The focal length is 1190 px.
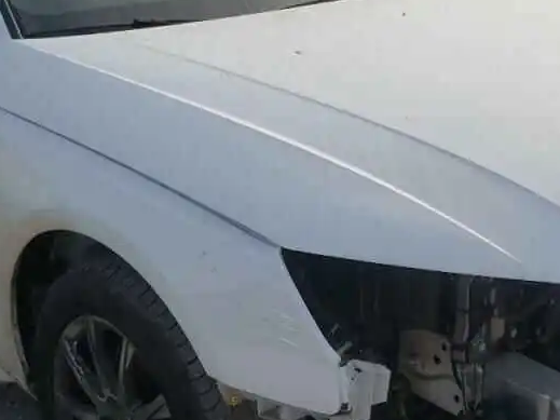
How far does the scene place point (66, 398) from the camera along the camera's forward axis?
2957 mm

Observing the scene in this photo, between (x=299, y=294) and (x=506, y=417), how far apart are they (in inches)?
22.6

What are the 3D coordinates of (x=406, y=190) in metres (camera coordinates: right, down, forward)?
(0.25, -0.04, 2.33)

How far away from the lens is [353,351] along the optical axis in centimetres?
244

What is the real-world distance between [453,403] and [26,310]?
1178mm

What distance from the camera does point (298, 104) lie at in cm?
265

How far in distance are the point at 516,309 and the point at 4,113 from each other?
1305mm

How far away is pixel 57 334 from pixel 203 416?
55 centimetres

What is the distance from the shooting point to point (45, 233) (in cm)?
282

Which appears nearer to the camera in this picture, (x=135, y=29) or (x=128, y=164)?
(x=128, y=164)

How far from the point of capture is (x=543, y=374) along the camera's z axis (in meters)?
2.55

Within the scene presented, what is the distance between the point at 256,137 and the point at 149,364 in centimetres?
54

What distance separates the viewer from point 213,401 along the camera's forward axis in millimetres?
2463

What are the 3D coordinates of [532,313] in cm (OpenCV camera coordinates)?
(55, 23, 262)

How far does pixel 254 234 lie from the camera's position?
2.33 meters

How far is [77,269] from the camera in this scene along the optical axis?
271cm

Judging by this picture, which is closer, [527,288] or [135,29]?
[527,288]

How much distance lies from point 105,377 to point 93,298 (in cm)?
24

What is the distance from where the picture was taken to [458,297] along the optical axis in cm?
244

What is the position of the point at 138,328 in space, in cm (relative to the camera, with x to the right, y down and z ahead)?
(-30, 25, 254)
